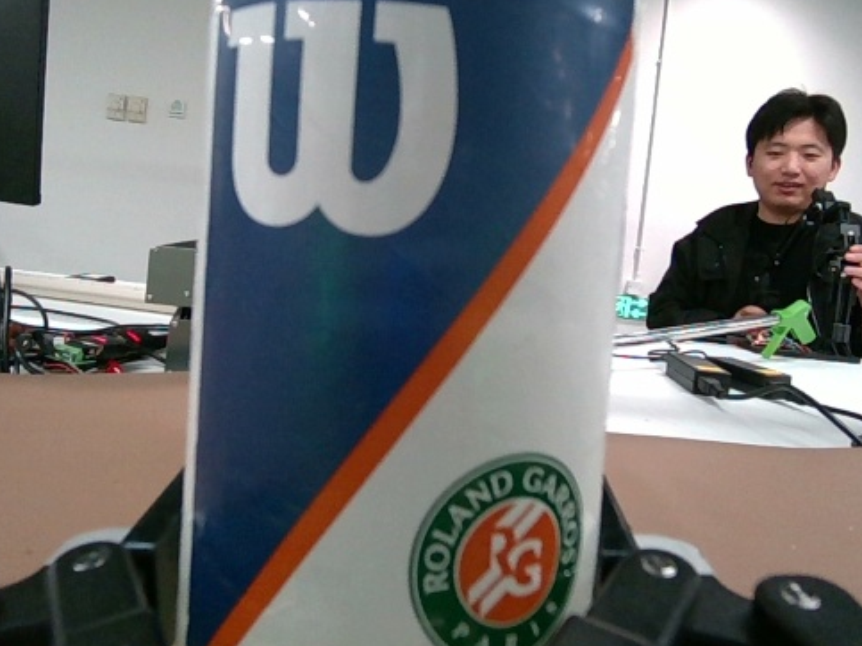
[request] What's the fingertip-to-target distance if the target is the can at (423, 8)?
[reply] around 0.122 m
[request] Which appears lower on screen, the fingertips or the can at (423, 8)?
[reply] the fingertips
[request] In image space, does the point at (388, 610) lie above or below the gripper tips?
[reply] below
